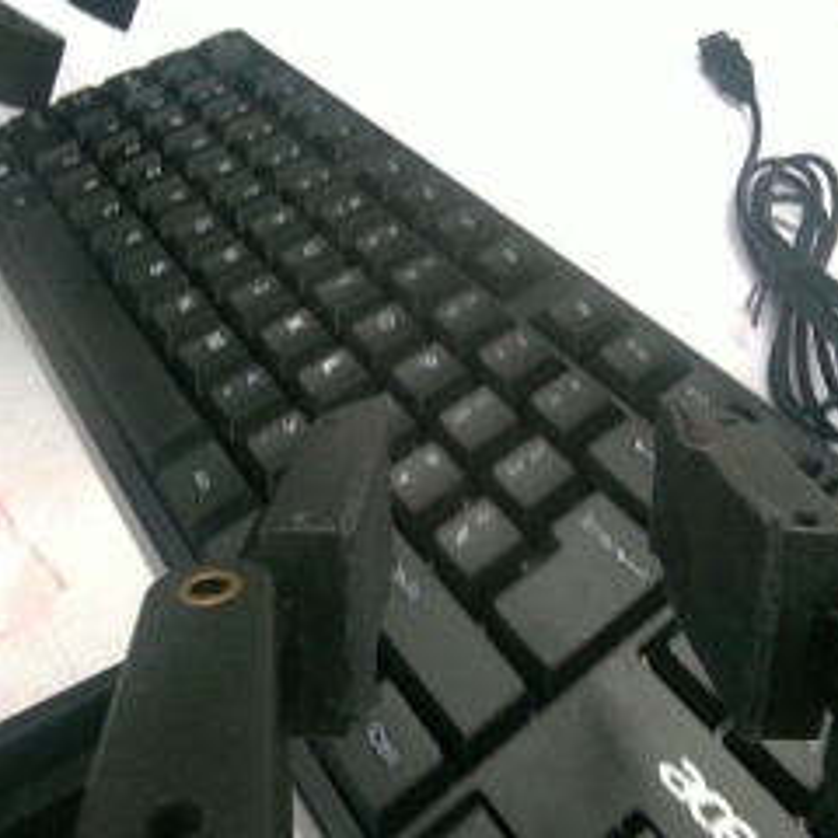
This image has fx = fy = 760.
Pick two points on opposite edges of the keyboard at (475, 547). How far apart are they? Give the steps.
True size ≈ 13.2 cm
Edges: (297, 794), (643, 316)
Apparent size = √((643 − 297)² + (794 − 316)²) = 590 px
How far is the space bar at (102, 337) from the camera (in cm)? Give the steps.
True size ≈ 1.6 cm
Edges: (76, 355), (128, 321)
Apparent size = √((128 − 76)² + (355 − 321)²) = 62 px
Depth = focal length × true size / apparent size = 760 × 1.6 / 62 = 19.6 cm
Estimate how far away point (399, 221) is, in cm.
22.8
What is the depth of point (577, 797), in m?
0.127
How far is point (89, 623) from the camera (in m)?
0.170
